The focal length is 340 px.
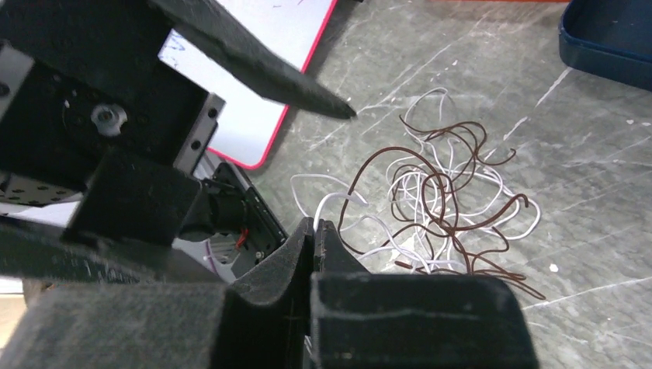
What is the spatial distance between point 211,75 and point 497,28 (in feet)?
1.24

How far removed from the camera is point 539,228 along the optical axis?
321 mm

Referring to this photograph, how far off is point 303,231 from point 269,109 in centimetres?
40.9

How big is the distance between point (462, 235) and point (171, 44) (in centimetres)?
46.7

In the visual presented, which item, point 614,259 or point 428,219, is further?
point 428,219

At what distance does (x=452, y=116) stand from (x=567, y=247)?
173 mm

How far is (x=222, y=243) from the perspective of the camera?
578 millimetres

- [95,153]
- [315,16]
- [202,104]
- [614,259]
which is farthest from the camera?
[315,16]

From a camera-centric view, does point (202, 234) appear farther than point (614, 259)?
Yes

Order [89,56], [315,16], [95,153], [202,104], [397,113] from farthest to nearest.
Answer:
[315,16] → [397,113] → [202,104] → [95,153] → [89,56]

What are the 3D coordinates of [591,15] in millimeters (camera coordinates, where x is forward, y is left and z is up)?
(305, -247, 158)

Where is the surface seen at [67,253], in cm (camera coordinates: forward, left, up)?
(12.5, 9.5, -2.5)

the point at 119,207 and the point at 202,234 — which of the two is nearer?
the point at 119,207

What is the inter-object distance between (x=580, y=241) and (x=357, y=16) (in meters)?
0.38

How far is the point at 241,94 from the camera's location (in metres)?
0.50

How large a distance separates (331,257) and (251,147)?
17.87 inches

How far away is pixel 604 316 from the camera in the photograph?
287mm

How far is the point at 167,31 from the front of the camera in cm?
15.1

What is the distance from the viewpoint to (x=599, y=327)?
0.29 metres

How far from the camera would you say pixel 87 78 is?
135 millimetres

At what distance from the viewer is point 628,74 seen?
0.27 metres

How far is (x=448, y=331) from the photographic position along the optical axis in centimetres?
3.0

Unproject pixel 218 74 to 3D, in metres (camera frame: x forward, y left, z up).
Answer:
(0.492, 0.157, 0.161)
